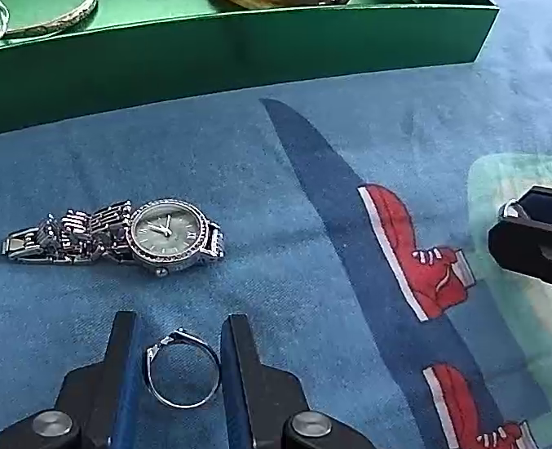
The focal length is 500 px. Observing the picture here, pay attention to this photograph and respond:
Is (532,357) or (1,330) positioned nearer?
(1,330)

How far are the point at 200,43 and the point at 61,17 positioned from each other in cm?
7.1

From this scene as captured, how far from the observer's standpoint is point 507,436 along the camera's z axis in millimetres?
134

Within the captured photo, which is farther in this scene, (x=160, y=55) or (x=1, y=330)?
(x=160, y=55)

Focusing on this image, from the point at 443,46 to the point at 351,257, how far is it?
0.124 meters

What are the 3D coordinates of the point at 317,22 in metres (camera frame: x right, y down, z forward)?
(0.017, -0.073, 0.175)

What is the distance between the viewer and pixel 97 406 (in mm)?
79

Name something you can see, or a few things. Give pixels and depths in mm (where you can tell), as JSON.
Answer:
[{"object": "watch", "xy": [121, 242], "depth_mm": 137}, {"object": "green tray", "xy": [146, 85], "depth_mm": 164}, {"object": "silver ring", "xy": [180, 375]}]

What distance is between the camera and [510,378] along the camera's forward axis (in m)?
0.146

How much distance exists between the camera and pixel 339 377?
5.27 inches

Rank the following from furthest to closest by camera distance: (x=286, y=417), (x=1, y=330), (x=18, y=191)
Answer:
(x=18, y=191) → (x=1, y=330) → (x=286, y=417)

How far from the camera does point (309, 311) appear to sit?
142 millimetres

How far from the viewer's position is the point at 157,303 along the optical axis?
0.134m

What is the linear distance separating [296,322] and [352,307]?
1.8 cm

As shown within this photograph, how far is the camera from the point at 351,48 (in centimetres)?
19.3

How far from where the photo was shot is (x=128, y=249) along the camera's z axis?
5.37 inches

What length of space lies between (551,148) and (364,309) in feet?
0.446

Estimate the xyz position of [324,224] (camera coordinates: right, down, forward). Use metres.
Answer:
(0.015, 0.000, 0.158)
